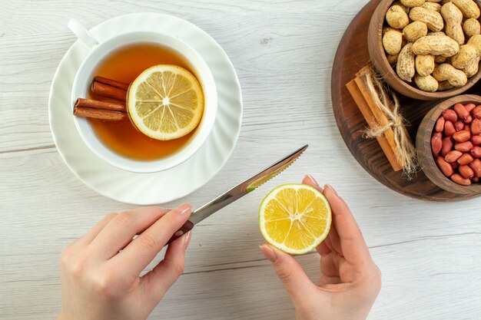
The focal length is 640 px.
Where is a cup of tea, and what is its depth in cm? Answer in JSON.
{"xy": [125, 71], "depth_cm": 50.1}
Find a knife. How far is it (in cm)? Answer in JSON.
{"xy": [237, 192], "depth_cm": 48.3}
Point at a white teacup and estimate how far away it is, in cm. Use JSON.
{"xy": [88, 77], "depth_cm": 47.3}
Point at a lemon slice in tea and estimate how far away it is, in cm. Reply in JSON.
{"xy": [165, 102], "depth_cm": 49.6}
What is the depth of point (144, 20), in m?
0.499
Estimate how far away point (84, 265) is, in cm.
43.4
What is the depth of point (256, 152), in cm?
53.2
